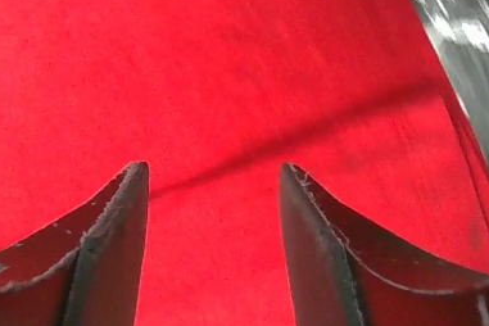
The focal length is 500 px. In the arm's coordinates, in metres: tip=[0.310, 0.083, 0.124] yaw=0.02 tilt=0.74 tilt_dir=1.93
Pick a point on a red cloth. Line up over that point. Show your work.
Red cloth: pixel (49, 3)
Where the gripper would land: (279, 110)
Offset right in the picture ≈ -0.126 m
Offset up in the picture ≈ 0.056 m
Picture right, in the arm's axes = (cos(yaw), sin(yaw)) = (cos(0.02), sin(0.02)) = (1.000, 0.020)
Picture up, in the arm's axes = (-sin(yaw), cos(yaw)) = (-0.020, 1.000)
Move = offset right × picture right + offset up × picture up = -0.126 × (1.000, 0.020) + 0.056 × (-0.020, 1.000) = (-0.127, 0.053) m
New position = tip + move = (0.310, 0.083) + (-0.127, 0.053) = (0.183, 0.136) m
Length of the move = √((-0.127)² + 0.053²) = 0.138 m
Already lined up (within 0.02 m)? 0.138 ≥ 0.02, so no
